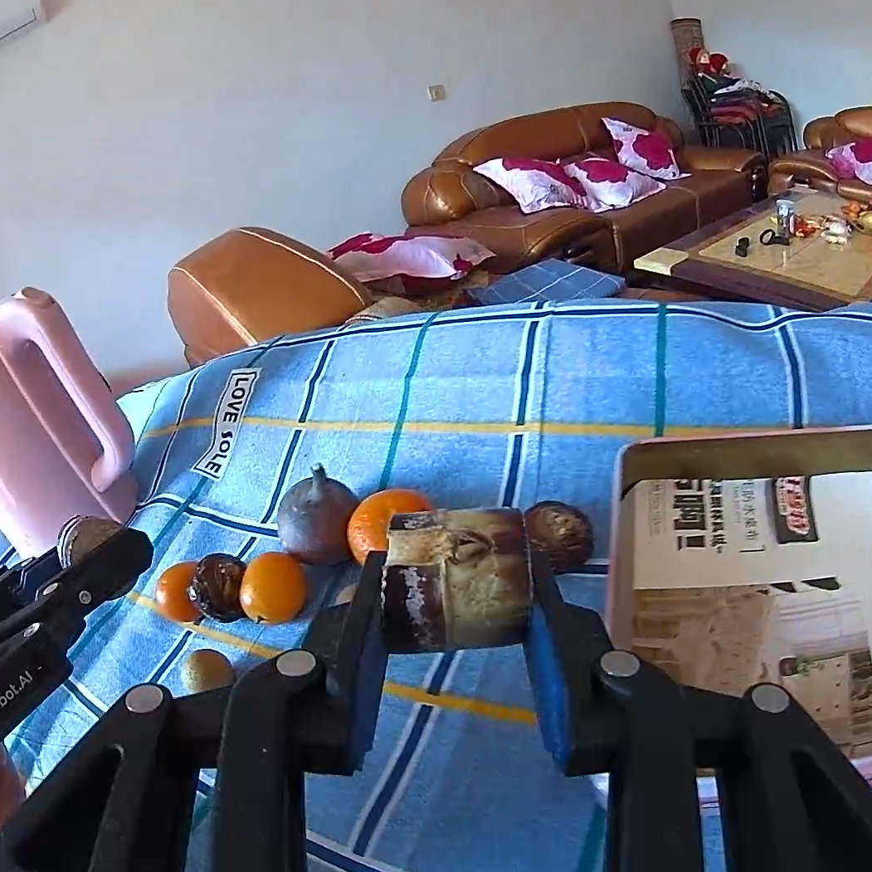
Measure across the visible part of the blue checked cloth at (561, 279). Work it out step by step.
Real size ≈ 35.5 cm
Edge pixels: (491, 284), (616, 276)
Size in pixels = √((616 − 491)² + (284 − 276)²) = 125 px
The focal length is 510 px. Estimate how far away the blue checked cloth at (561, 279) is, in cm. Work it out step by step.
Distance from the camera = focal length × real size / size in pixels = 510 × 35.5 / 125 = 144.8 cm
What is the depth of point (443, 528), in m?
0.106
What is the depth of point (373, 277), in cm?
135.7
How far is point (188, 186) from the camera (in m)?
1.807
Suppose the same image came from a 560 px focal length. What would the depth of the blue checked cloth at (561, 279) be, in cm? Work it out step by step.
Distance from the camera = focal length × real size / size in pixels = 560 × 35.5 / 125 = 159.0 cm
